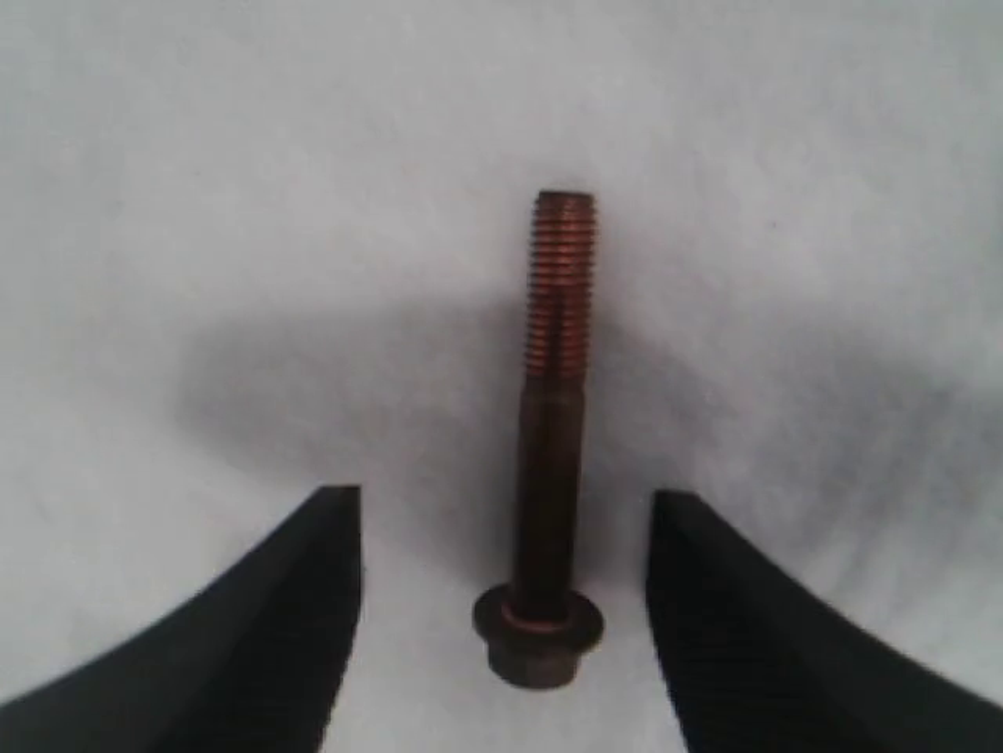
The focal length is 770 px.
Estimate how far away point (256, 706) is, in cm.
7.0
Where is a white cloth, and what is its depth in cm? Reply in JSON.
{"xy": [235, 189], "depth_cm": 12.3}
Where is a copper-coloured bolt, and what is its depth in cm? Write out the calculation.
Position in the image: (552, 424)
Edges: (537, 198), (537, 687)
Size in the image = 687 − 198 = 489 px
Physical size ≈ 7.0 cm
Depth = focal length × physical size ÷ size in the image = 770 × 7.0 ÷ 489 = 11.0 cm
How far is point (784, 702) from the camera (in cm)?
6.9
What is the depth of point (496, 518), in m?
0.126
